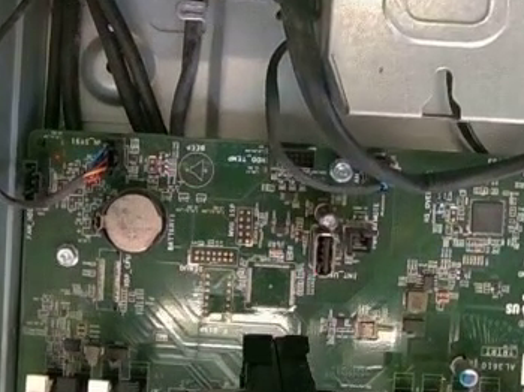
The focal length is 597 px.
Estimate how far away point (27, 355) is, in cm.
21.0
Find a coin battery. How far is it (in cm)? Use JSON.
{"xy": [133, 220], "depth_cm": 20.2}
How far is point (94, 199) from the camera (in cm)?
20.9
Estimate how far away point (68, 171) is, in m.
0.209
